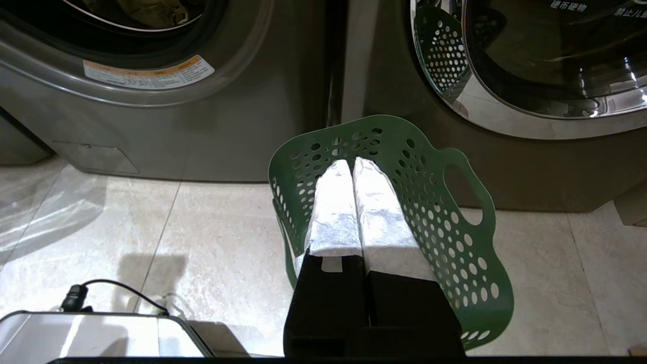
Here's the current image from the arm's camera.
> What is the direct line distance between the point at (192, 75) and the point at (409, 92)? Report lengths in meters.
Roughly 0.40 m
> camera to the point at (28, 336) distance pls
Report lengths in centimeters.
Roughly 46 cm
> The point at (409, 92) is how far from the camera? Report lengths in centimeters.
Roughly 55 cm
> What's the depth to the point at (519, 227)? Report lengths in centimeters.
Roughly 84 cm
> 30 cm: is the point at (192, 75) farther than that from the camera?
Yes
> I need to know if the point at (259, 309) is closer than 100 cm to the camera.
Yes
